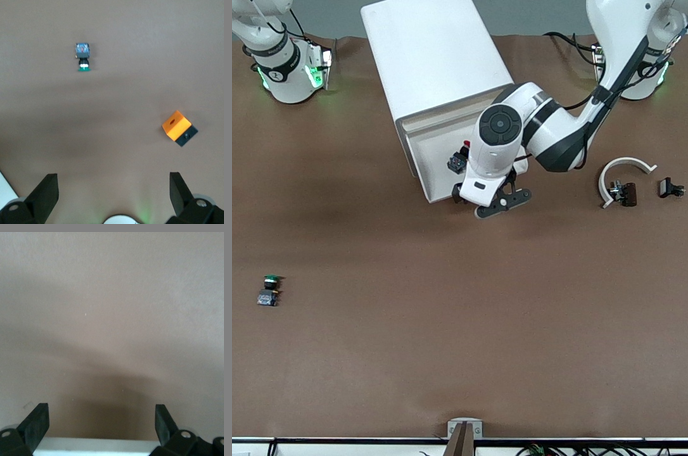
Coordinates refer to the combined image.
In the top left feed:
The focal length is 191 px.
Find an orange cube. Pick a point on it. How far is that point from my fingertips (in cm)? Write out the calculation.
Where the fingertips would meet: at (113, 176), depth ≈ 16.4 cm
Orange cube: at (179, 128), depth ≈ 55.3 cm
Ahead = object depth - fingertip depth = 55.3 - 16.4 = 38.9 cm
Right of the fingertips ≈ 16.4 cm
Down from the fingertips ≈ 0.3 cm
Distance = √(ahead² + right² + down²) = √(38.9² + 16.4² + 0.3²) = 42.2 cm
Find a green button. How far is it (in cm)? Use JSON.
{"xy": [83, 56], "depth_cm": 54.2}
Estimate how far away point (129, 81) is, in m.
0.590
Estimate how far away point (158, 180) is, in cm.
68.8
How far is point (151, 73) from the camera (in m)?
0.585
